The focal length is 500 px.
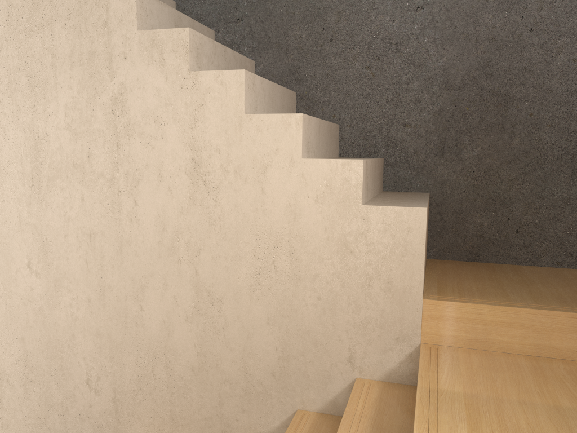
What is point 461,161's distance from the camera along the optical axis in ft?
8.58

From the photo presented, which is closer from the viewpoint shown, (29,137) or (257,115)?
(257,115)

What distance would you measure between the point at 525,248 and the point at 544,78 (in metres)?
0.86

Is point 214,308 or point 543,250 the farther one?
point 543,250

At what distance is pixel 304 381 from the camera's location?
214 centimetres

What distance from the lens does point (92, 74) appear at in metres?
2.26

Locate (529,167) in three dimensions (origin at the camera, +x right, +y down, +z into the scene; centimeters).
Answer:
(122, -25, 252)

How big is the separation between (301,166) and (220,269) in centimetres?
58

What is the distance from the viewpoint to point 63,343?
8.15ft

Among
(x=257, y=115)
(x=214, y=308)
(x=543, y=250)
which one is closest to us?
(x=257, y=115)

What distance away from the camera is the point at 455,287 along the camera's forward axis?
7.00ft

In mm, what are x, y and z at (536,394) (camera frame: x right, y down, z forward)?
(779, 558, 1569)

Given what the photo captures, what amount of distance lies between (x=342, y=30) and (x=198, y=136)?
3.62ft

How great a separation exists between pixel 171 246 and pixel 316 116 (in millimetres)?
1121

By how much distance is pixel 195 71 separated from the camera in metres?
2.12

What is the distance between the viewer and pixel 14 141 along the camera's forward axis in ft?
7.95

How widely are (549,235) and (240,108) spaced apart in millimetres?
1684

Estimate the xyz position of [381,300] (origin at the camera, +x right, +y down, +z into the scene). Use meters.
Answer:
(0.37, 0.34, 2.01)

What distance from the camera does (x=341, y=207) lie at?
2009 mm

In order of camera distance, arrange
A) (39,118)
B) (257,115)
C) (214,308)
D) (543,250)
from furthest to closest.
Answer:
(543,250) → (39,118) → (214,308) → (257,115)

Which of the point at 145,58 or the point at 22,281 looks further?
the point at 22,281

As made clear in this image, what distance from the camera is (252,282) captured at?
2.16m

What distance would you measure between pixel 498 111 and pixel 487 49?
315mm
